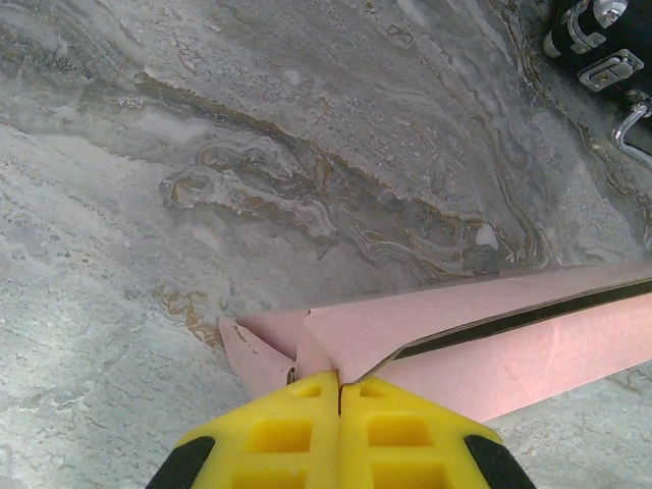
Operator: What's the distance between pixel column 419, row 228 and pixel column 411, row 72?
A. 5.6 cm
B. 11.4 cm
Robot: B.
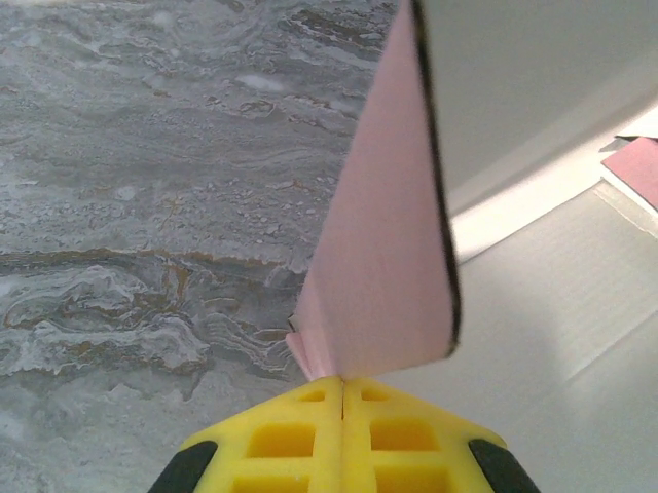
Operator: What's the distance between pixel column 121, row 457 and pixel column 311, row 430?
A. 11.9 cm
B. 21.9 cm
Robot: A.
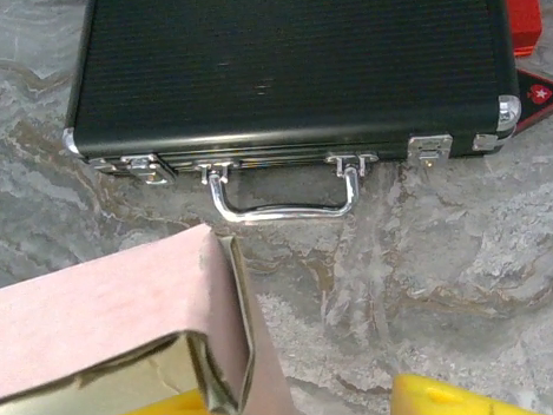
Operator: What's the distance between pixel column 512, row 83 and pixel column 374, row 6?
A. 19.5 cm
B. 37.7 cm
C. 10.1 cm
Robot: C.
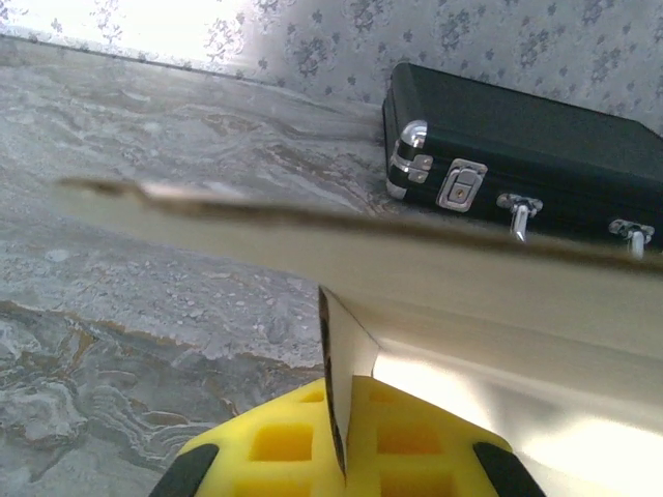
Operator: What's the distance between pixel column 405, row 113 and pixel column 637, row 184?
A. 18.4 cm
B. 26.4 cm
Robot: A.
